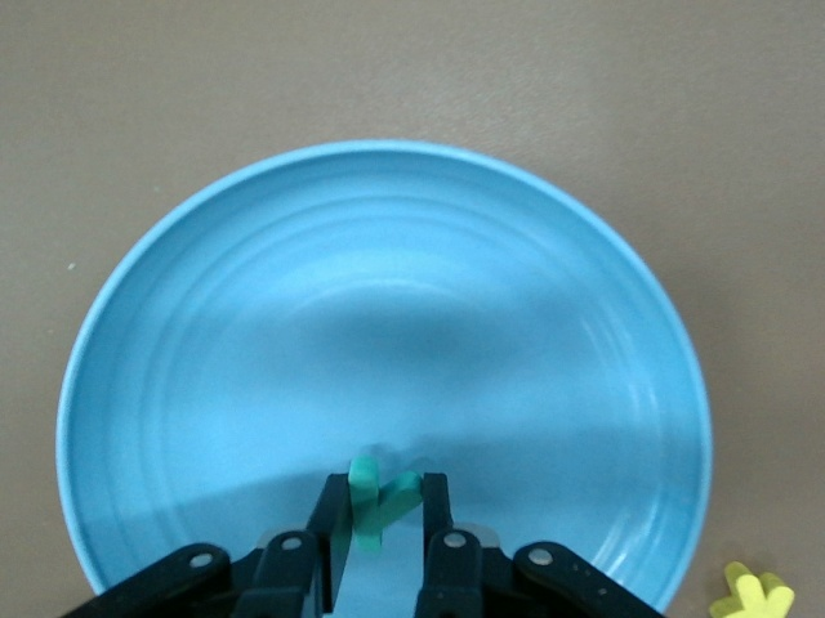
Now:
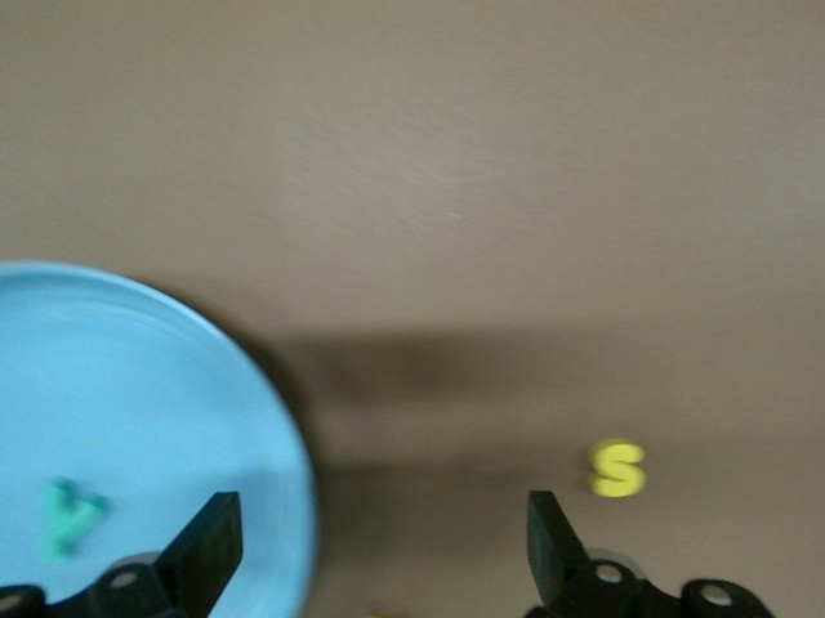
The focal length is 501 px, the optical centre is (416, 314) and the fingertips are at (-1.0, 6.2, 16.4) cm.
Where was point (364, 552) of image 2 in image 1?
[727, 490]
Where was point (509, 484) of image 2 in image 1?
out of view
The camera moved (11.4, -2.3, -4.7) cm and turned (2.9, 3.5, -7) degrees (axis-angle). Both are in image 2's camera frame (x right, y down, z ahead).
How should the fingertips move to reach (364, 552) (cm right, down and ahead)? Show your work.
Same point in image 1: (727, 490)
Lens distortion: small
Corrected for the turn = (727, 490) rotated by (-2.9, -3.5, 7) degrees = (667, 547)
Shift in x = 667 - 364 = 303 px
Pixels from centre = 667 - 416 = 251 px
Depth = (focal length · move right - pixels from centre · move ahead) / shift = (501 · 11.4 - 251 · (-4.7)) / 303 = (5711.4 - (-1179.7)) / 303 = 6891.1 / 303 = 22.7 cm
Right of the camera = (x - centre x) · depth / focal length = (364 - 416) · 22.7 / 501 = -2.4 cm
Down from the camera = (y - centre y) · depth / focal length = (552 - 314) · 22.7 / 501 = 10.8 cm
Offset = (right, down, depth) - fingertips = (-2.4, 10.8, 22.7) - (-1.0, 6.2, 16.4) = (-1.4, 4.6, 6.3) cm
Between the fingers? no
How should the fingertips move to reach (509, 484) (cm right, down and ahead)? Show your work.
Same point in image 1: out of view, so can't triangulate
Estimated depth ≈ 22.4 cm
Right of the camera = (x - centre x) · depth / focal length = (509 - 416) · 22.4 / 501 = 4.2 cm
Down from the camera = (y - centre y) · depth / focal length = (484 - 314) · 22.4 / 501 = 7.6 cm
Offset = (right, down, depth) - fingertips = (4.2, 7.6, 22.4) - (-1.0, 6.2, 16.4) = (5.2, 1.4, 6.0) cm
Between the fingers? no
